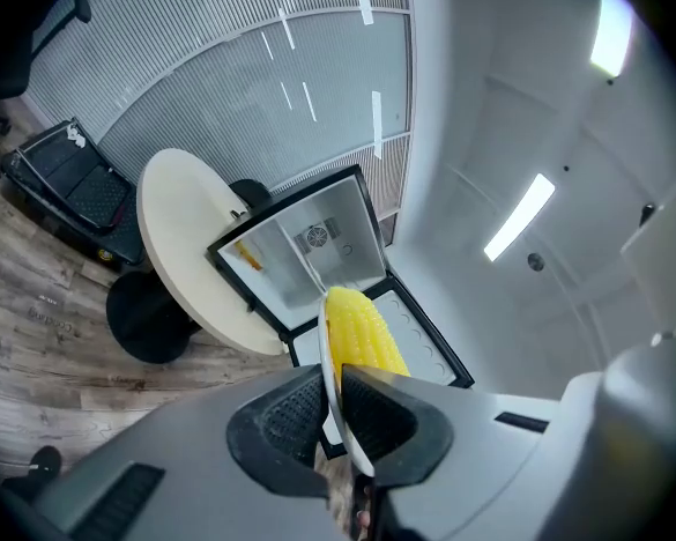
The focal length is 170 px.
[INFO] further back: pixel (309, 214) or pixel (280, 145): pixel (280, 145)
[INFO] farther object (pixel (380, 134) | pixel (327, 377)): pixel (380, 134)
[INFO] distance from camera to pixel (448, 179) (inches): 82
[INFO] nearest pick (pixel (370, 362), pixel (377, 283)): pixel (370, 362)
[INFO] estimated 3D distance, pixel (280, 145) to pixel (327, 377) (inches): 55
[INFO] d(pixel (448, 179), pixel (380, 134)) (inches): 55
